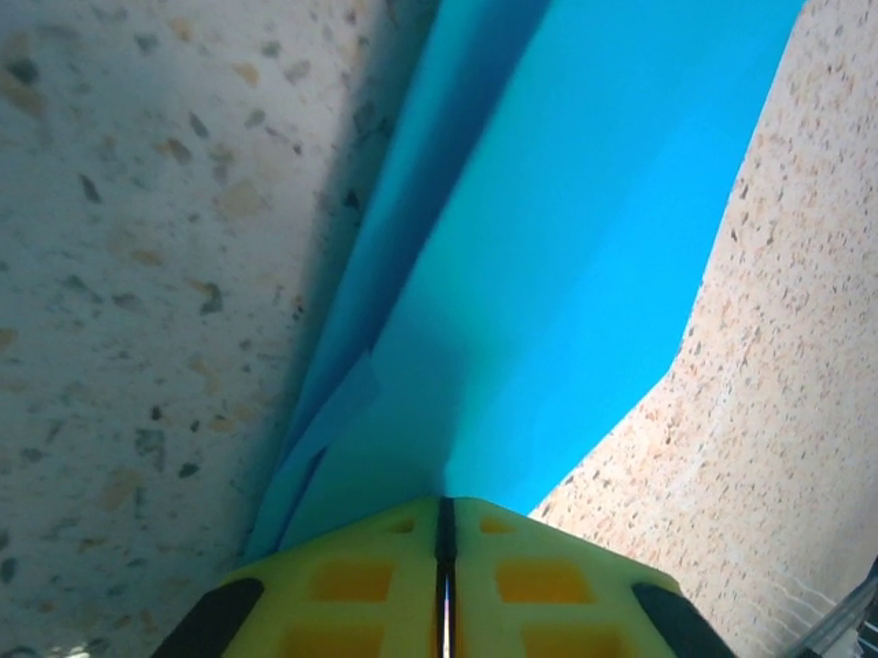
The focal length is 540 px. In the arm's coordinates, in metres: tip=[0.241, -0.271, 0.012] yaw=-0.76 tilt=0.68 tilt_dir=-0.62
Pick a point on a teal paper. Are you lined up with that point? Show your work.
Teal paper: at (538, 318)
Where the gripper would land if lowered vertically: (438, 517)
Offset right in the picture ≈ 0.021 m
Offset up in the picture ≈ 0.033 m
Picture right, in the arm's axes = (cos(yaw), sin(yaw)) = (cos(-0.76), sin(-0.76)) = (0.725, -0.689)
Picture up, in the arm's axes = (-sin(yaw), cos(yaw)) = (0.689, 0.725)
Move = offset right * picture right + offset up * picture up = 0.021 * (0.725, -0.689) + 0.033 * (0.689, 0.725) = (0.038, 0.009) m
Goal = tip + move = (0.241, -0.271) + (0.038, 0.009) = (0.279, -0.262) m
Distance to move = sqrt(0.038^2 + 0.009^2) = 0.039 m
Lined up (within 0.02 m)? 0.039 >= 0.02, so no
